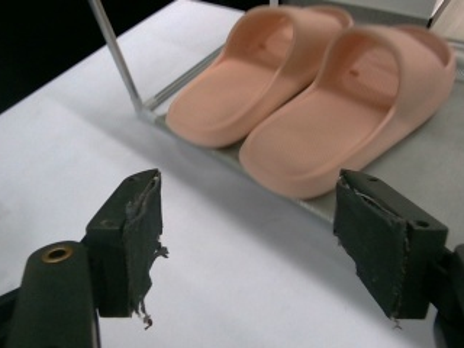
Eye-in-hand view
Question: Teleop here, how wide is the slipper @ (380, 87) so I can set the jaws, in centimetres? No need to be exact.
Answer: about 9 centimetres

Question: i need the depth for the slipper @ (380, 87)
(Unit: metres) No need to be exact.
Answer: about 0.31 metres

